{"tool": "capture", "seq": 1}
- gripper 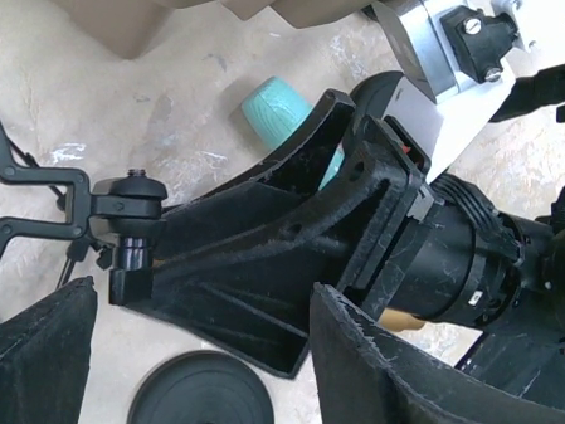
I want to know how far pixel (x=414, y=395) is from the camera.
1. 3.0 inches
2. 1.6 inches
1
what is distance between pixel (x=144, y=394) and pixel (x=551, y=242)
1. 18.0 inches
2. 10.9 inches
2
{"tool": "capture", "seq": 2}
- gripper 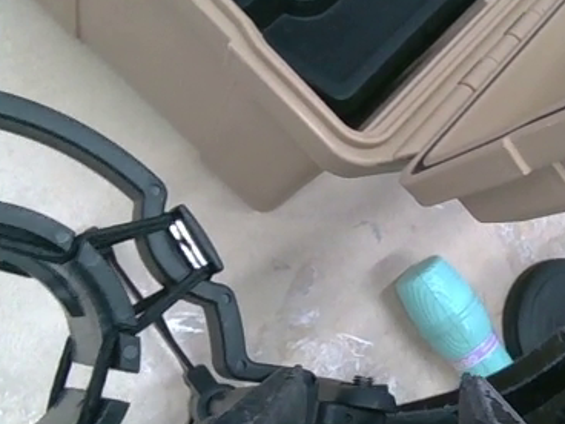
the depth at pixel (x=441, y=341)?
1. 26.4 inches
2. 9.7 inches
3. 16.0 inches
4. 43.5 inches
3
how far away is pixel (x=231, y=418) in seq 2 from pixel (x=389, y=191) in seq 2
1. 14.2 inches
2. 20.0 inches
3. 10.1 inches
1
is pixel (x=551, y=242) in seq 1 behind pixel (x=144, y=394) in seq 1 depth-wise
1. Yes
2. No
2
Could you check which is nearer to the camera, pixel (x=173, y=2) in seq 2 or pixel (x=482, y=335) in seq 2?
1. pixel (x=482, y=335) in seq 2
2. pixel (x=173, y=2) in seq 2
2
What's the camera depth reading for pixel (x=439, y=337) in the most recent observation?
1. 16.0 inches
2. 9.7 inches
1
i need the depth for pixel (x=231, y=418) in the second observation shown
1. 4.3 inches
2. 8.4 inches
1
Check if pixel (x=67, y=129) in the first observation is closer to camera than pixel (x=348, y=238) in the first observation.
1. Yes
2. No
2
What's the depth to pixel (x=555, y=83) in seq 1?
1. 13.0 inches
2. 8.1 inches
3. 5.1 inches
1
